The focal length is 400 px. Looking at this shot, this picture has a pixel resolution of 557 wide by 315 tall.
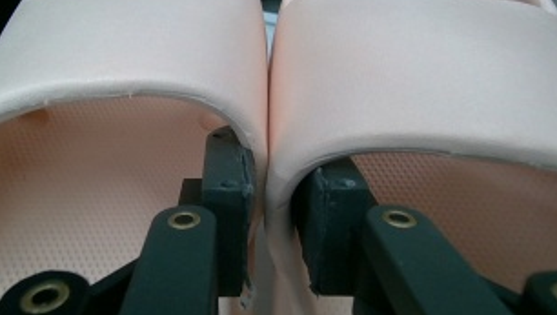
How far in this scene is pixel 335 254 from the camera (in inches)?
3.18

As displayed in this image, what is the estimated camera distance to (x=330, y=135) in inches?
3.31

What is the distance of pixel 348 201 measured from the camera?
0.077 m

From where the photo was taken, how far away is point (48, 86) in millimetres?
81

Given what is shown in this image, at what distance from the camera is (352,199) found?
77 mm

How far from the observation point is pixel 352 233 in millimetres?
79

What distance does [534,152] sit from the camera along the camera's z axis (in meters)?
0.079

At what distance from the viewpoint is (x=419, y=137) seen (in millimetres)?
79

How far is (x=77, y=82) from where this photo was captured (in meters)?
0.082
